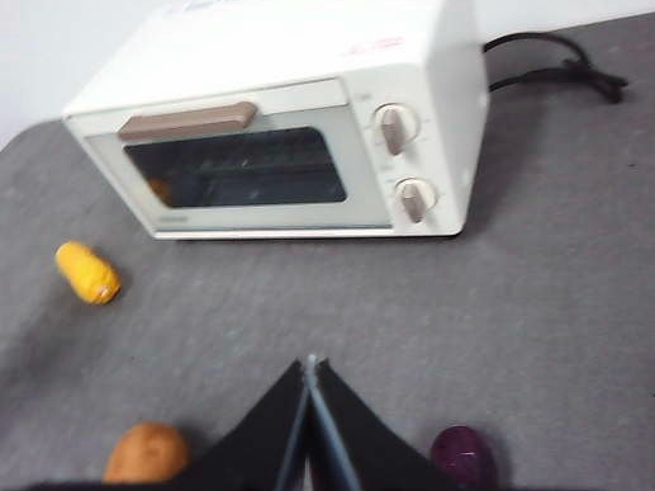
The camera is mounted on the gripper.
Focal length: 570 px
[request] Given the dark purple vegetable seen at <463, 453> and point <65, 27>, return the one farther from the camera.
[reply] point <65, 27>
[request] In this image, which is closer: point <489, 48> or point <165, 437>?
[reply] point <165, 437>
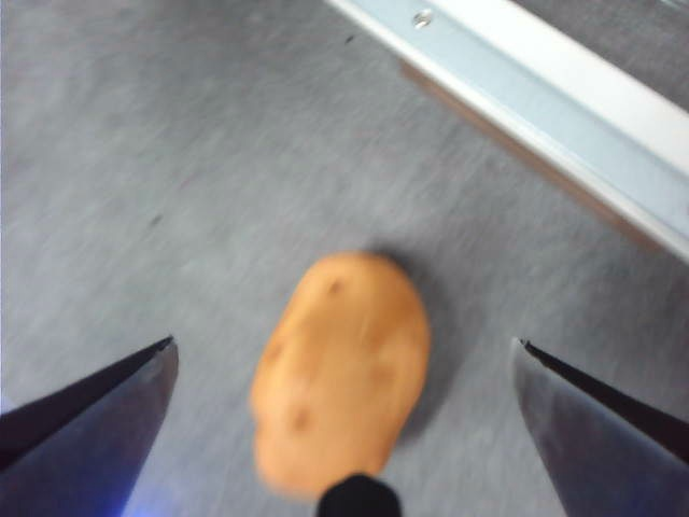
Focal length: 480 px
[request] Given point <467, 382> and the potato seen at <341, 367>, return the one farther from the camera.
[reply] point <467, 382>
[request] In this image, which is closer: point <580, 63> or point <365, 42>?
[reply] point <580, 63>
